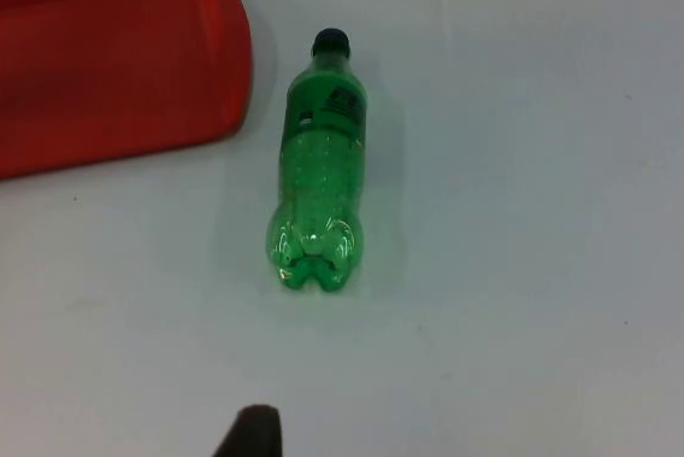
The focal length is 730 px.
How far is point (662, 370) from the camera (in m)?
0.44
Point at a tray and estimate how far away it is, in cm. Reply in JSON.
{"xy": [125, 64], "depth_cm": 65.3}
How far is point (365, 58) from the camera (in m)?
0.65
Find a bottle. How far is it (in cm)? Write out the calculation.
Location: (316, 232)
Edges: (279, 158), (364, 160)
Apparent size = sqrt((364 - 279)**2 + (160 - 158)**2) = 85 px
Physical size ~ 5.8 cm
Depth = focal length * physical size / apparent size = 730 * 5.8 / 85 = 49.8 cm
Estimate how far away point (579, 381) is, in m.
0.43
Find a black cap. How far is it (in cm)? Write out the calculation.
Location: (331, 40)
Edges: (315, 40), (349, 43)
Apparent size = sqrt((349 - 315)**2 + (43 - 40)**2) = 34 px
Physical size ~ 2.7 cm
Depth = focal length * physical size / apparent size = 730 * 2.7 / 34 = 58.0 cm
